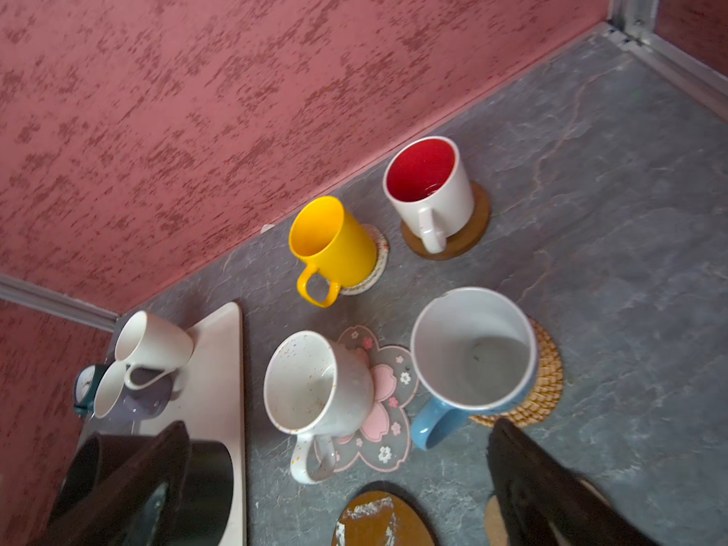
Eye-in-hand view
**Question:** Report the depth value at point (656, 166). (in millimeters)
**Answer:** Around 322 mm

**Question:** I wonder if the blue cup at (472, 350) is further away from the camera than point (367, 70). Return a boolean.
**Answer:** False

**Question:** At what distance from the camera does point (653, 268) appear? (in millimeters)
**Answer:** Around 290 mm

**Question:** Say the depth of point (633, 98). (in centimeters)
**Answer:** Around 35.9 cm

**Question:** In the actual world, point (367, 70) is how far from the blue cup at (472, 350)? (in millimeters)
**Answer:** Around 371 mm

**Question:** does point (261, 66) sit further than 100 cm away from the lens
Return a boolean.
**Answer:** False

